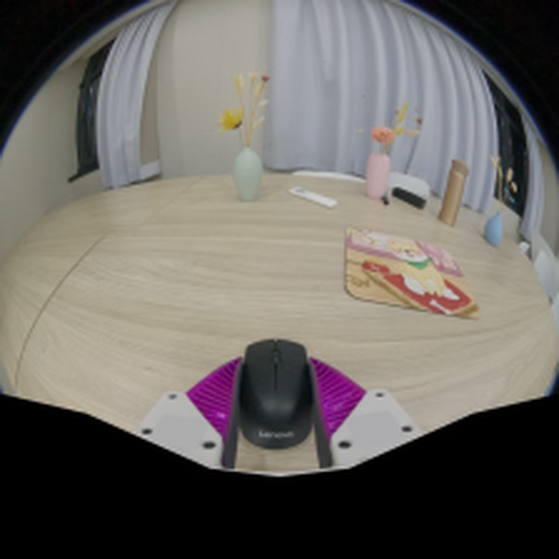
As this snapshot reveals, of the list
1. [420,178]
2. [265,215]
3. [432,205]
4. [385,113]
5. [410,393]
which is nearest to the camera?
[410,393]

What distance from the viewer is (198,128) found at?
37.41 inches

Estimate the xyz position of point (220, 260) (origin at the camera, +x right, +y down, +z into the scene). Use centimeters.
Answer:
(-9.0, -2.7, 32.5)

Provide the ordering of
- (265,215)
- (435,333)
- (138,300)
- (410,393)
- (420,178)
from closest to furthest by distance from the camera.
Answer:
(410,393) < (435,333) < (138,300) < (265,215) < (420,178)

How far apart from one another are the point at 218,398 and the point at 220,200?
1.707 ft

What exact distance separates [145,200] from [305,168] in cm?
87.3

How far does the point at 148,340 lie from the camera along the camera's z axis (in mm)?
207

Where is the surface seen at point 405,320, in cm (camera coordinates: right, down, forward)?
(16.0, 5.3, 24.1)

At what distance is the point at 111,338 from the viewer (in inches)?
7.88

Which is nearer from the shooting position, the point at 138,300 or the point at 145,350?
the point at 145,350

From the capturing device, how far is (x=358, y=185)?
2.293 feet

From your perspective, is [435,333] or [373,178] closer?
[435,333]

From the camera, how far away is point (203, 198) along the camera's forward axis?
0.55 meters

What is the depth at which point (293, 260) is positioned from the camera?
0.33 meters

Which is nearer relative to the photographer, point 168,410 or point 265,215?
point 168,410

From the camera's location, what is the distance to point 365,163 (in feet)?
3.41

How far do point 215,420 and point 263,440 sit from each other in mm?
46

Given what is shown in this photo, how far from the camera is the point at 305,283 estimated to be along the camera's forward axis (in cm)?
29.2

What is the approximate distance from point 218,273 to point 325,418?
257 millimetres

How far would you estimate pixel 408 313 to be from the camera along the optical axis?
0.25 meters

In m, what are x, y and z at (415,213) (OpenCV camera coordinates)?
(0.411, -0.198, 0.548)

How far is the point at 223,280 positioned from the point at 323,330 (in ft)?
0.48

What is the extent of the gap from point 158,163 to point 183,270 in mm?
1169
